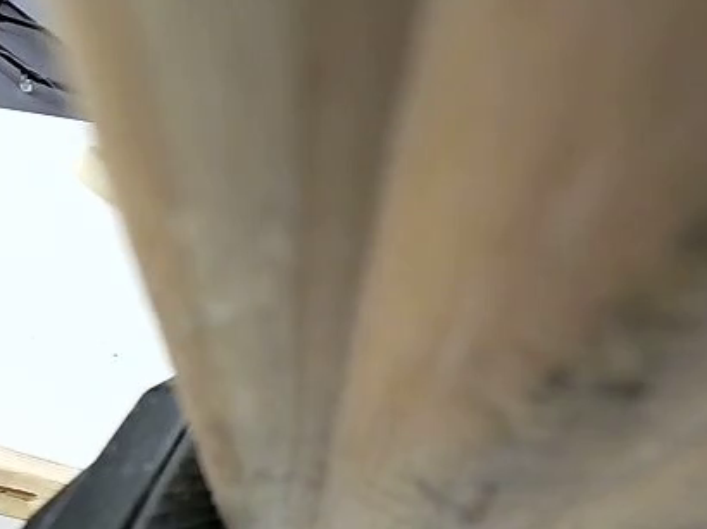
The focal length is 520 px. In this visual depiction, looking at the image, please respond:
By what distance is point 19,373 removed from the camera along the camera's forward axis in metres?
0.451

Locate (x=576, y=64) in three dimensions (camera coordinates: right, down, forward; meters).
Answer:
(0.019, -0.017, 0.046)

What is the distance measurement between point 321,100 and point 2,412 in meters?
0.462

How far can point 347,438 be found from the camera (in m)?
0.047

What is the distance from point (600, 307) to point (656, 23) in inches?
1.00

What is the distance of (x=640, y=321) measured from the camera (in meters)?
0.036

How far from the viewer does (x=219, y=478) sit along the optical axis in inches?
2.36

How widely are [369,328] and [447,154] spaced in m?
0.015

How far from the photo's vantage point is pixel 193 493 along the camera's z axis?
6.0 cm

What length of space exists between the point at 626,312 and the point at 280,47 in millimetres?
31

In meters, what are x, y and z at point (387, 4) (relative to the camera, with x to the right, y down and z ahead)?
(0.003, -0.018, 0.039)

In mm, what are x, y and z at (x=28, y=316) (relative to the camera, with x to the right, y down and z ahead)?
(-300, 52, 525)

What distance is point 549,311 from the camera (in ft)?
0.121

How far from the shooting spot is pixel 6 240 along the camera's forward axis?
616 millimetres

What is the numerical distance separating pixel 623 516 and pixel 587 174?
3.3 cm

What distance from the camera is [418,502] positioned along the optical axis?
0.163 ft

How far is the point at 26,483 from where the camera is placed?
33.2 cm
